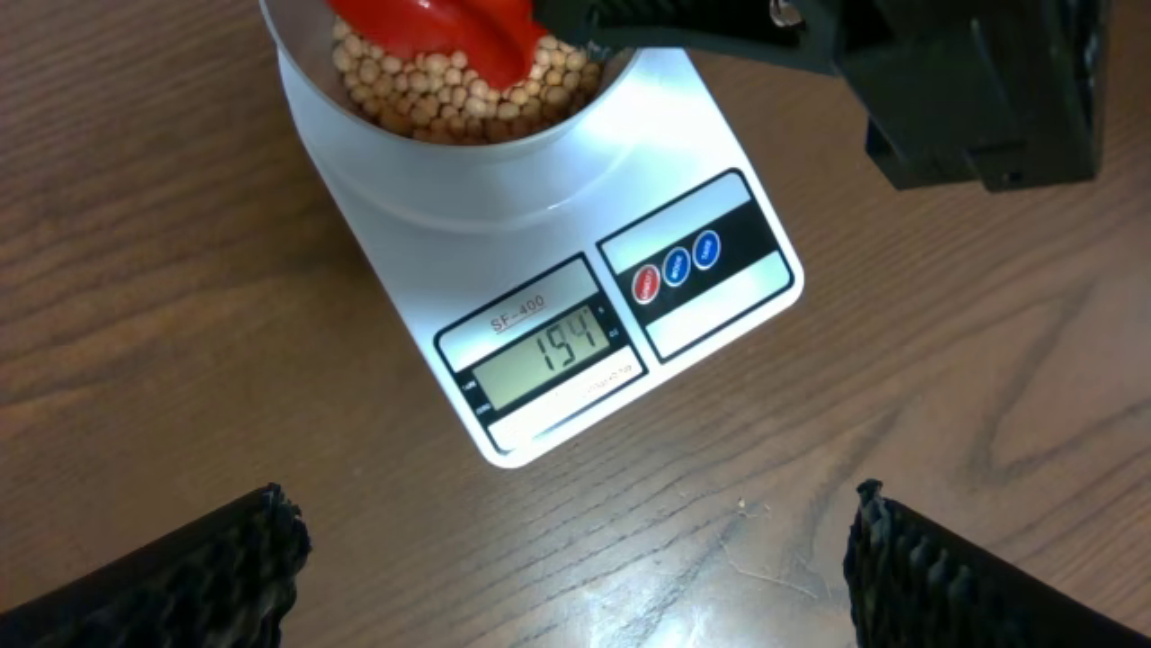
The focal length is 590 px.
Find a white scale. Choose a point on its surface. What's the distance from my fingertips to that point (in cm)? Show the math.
Where the fingertips would meet: at (574, 532), depth ≈ 9.5 cm
White scale: at (578, 249), depth ≈ 23.0 cm
Ahead = object depth - fingertip depth = 23.0 - 9.5 = 13.5 cm
Right of the fingertips ≈ 0.0 cm
Down from the fingertips ≈ -6.3 cm
Total distance = sqrt(ahead^2 + right^2 + down^2) = sqrt(13.5^2 + 0.0^2 + (-6.3)^2) = 14.9 cm
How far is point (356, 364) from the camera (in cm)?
24.0
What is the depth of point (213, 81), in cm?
24.4
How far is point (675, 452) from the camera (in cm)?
24.9
